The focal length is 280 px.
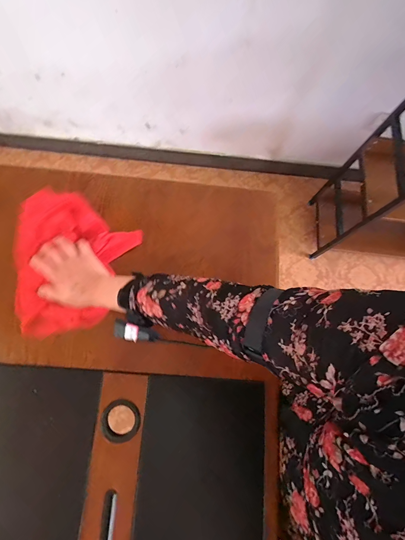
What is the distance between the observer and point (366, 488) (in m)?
0.202

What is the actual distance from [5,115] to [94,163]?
414 millimetres

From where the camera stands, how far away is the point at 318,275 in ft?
4.687

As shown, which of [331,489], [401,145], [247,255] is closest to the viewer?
[331,489]

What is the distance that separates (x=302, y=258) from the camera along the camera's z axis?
145.6 centimetres

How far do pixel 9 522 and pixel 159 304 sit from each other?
0.501m

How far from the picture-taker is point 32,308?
49.0 cm

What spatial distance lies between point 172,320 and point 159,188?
0.314m

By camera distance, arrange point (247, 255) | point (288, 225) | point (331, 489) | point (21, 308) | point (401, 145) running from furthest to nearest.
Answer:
point (288, 225) > point (401, 145) > point (247, 255) > point (21, 308) > point (331, 489)

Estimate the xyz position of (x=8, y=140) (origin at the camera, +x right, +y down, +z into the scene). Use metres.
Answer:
(-1.043, -0.696, 1.509)

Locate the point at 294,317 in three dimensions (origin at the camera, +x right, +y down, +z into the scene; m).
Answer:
(0.082, 0.043, 0.251)

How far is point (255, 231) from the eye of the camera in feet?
1.949

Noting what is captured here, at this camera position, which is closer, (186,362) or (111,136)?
(186,362)

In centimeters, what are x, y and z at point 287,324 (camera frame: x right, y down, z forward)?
(7.6, 4.9, 25.1)

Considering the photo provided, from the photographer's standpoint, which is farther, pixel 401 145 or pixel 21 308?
pixel 401 145

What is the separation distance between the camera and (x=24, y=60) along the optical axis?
3.450 feet

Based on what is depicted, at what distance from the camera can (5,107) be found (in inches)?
48.61

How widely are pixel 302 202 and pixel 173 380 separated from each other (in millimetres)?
1436

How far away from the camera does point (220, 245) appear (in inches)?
22.57

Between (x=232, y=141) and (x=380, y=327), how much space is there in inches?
65.67

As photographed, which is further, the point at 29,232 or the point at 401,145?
the point at 401,145

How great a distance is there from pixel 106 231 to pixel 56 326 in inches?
7.75

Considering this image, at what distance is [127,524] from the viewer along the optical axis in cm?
44.4
